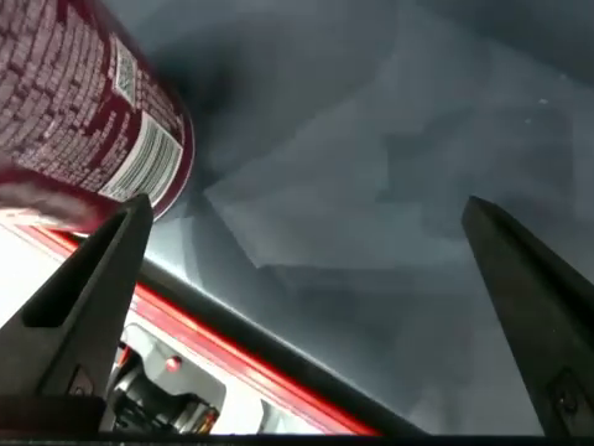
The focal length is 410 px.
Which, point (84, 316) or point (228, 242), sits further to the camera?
point (228, 242)

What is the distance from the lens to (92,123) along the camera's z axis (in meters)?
0.092

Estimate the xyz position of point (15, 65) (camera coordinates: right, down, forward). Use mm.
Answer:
(-50, -28, 69)

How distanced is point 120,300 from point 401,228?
93 millimetres

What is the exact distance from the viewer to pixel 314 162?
5.80 inches

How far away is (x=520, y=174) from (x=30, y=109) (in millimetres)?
147

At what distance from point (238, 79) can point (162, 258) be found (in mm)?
72

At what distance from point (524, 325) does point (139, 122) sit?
10.8 centimetres

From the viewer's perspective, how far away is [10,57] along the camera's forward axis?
0.068m

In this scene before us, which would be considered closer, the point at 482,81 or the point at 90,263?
the point at 90,263

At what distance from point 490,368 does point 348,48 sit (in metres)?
0.122

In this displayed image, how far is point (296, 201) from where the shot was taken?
146 millimetres

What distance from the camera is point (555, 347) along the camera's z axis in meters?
0.085

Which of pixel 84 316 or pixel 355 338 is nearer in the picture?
pixel 84 316

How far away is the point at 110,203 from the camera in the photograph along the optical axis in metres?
0.116

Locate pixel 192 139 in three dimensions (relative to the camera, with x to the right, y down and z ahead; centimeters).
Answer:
(-3.8, -3.0, 14.6)

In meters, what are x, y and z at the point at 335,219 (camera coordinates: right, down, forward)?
(0.013, -0.001, 0.144)

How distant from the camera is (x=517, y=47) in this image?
151 mm

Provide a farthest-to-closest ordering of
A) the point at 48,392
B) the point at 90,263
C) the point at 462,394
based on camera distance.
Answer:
the point at 462,394
the point at 90,263
the point at 48,392

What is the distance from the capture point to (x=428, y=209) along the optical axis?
0.474 feet

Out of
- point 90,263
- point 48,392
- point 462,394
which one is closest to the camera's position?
point 48,392

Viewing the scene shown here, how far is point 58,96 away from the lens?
0.265 feet

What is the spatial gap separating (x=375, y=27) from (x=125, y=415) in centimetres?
91.6
